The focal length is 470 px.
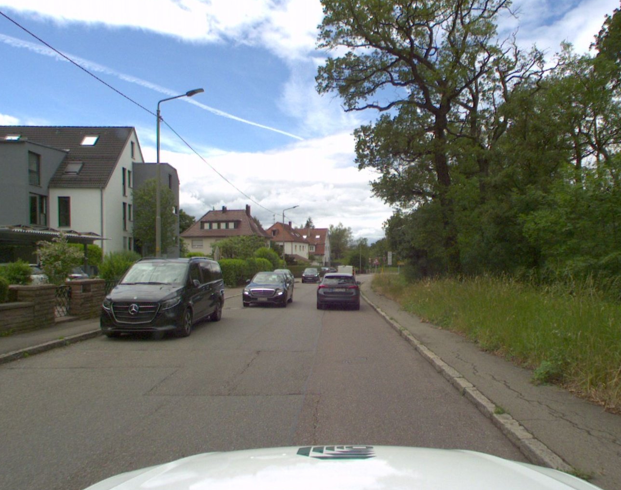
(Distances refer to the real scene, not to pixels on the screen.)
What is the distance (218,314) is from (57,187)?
93.1ft

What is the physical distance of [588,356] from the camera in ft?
16.8

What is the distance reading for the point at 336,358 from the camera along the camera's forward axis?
8.15m

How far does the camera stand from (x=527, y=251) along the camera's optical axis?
62.2 ft

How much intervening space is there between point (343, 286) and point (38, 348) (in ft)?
35.1

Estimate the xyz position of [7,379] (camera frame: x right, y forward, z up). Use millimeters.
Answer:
(-4370, 6874, -1947)

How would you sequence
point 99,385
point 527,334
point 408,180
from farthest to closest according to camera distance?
1. point 408,180
2. point 527,334
3. point 99,385

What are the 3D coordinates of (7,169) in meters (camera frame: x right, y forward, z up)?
(-20.84, 33.55, 5.06)

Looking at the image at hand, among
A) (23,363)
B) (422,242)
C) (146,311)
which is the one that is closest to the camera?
(23,363)

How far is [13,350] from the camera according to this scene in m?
8.45

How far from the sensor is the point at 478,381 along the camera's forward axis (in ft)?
19.4

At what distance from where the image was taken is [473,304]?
33.5ft

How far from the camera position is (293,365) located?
7.44m

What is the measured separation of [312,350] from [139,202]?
33462 millimetres

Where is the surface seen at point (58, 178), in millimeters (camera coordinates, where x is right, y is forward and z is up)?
(-19166, 36917, 4980)

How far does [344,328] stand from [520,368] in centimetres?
595

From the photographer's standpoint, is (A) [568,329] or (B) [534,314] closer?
(A) [568,329]

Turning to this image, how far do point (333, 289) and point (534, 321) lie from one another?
10418 mm

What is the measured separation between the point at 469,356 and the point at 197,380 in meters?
4.40

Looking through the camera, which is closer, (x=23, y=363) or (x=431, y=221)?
(x=23, y=363)

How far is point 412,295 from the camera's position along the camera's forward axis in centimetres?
1813

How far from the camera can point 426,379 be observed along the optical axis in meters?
6.49
